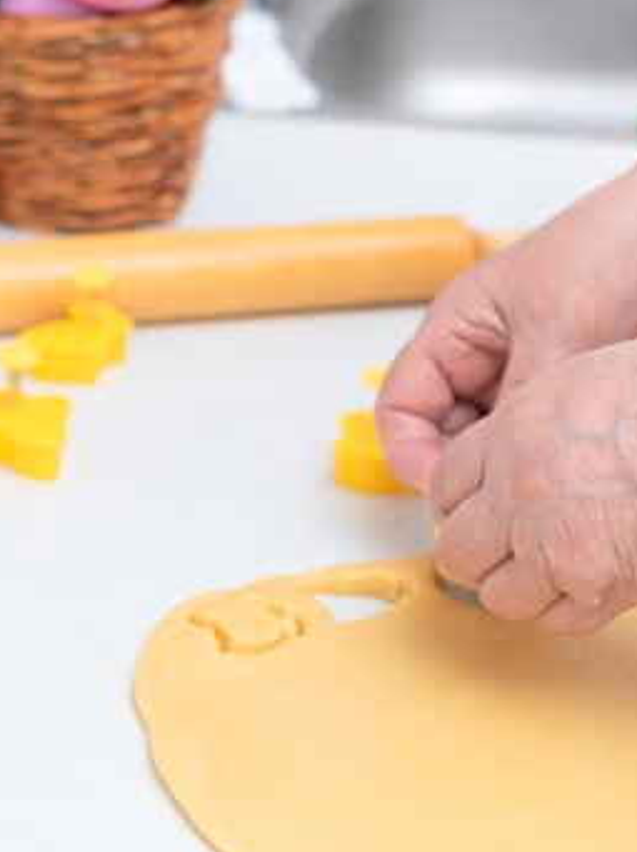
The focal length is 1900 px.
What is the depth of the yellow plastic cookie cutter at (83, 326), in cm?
100.6
